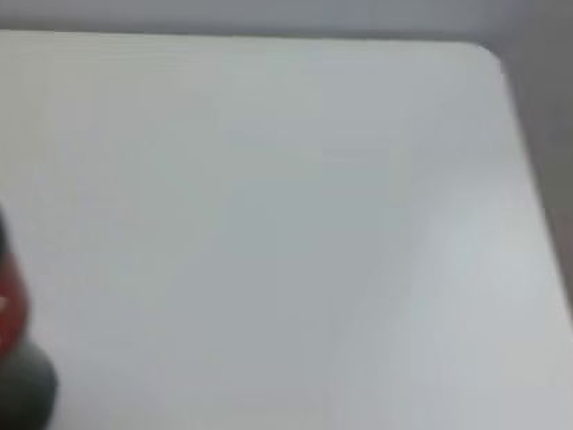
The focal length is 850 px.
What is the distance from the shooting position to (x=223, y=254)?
0.48m

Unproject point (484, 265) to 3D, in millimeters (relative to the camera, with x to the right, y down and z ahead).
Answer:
(114, 29, 488)

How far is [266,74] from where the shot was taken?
0.57 meters

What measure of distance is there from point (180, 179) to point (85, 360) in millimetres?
126

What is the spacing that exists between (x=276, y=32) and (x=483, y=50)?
14.8cm

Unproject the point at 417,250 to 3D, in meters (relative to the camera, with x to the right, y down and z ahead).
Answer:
(0.076, 0.021, 0.491)

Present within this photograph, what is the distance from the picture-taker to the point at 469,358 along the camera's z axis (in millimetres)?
451

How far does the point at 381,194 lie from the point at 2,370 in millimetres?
249

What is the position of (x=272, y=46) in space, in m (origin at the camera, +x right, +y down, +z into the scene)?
(-0.010, -0.116, 0.584)

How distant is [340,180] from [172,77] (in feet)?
0.44

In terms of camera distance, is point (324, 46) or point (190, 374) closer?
point (190, 374)

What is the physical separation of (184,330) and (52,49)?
228 mm

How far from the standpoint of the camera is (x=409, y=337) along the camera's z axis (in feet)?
1.50

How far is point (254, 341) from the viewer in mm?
449

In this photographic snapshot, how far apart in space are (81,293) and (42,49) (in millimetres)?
192

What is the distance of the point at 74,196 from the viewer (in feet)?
1.62

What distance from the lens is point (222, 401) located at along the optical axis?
427 mm

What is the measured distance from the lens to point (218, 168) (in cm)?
51.7

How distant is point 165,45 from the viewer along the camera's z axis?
57.6 centimetres

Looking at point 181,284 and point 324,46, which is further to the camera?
point 324,46

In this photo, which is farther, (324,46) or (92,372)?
(324,46)
